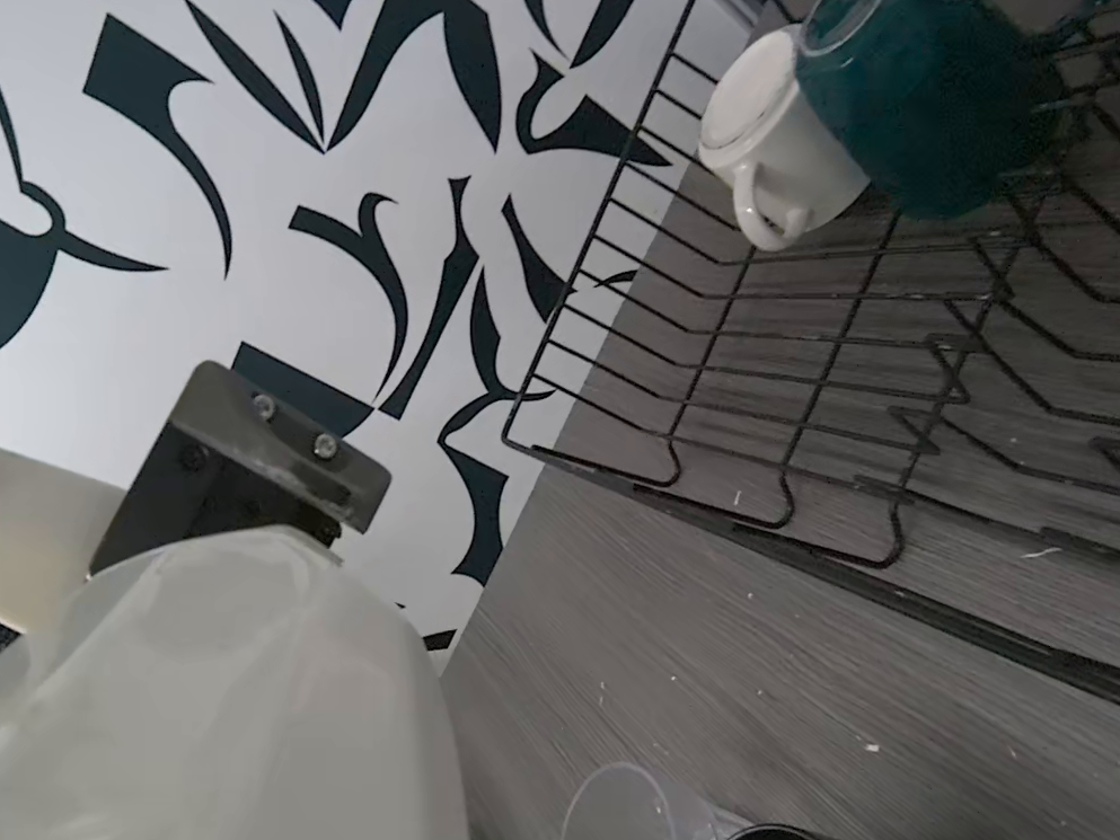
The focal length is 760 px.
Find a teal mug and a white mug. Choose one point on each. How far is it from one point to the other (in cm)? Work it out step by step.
Teal mug: at (931, 82), depth ≈ 33.9 cm
White mug: at (773, 152), depth ≈ 43.3 cm
Gap across the image ≈ 3.6 cm
Depth gap = 43.3 - 33.9 = 9.4 cm
Total distance = √(gap across the image² + depth gap²) = √(3.6² + 9.4²) = 10.1 cm
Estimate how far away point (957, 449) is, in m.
0.38
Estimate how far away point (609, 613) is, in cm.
57.8
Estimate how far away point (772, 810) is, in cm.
40.9
